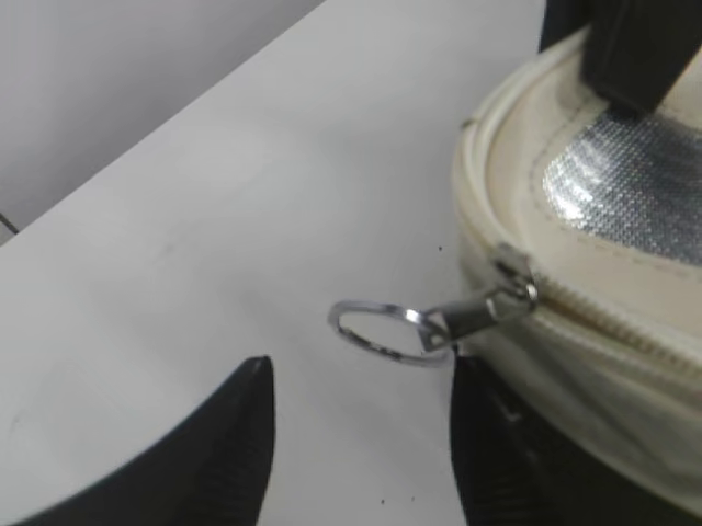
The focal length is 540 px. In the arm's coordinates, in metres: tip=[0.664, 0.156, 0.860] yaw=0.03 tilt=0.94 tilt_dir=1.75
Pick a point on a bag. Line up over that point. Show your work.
Bag: pixel (592, 275)
Going straight down, the gripper lands at: (414, 484)
Error right in the picture ≈ 0.046 m
Error up in the picture ≈ 0.013 m
Picture right, in the arm's axes = (cos(yaw), sin(yaw)) = (cos(0.03), sin(0.03)) = (1.000, 0.030)
Picture up, in the arm's axes = (-sin(yaw), cos(yaw)) = (-0.030, 1.000)
Move = error right × picture right + error up × picture up = 0.046 × (1.000, 0.030) + 0.013 × (-0.030, 1.000) = (0.046, 0.014) m
Target = tip + move = (0.664, 0.156) + (0.046, 0.014) = (0.710, 0.170) m
Length of the move = √(0.046² + 0.014²) = 0.048 m
Already lined up (within 0.02 m)? 0.048 ≥ 0.02, so no
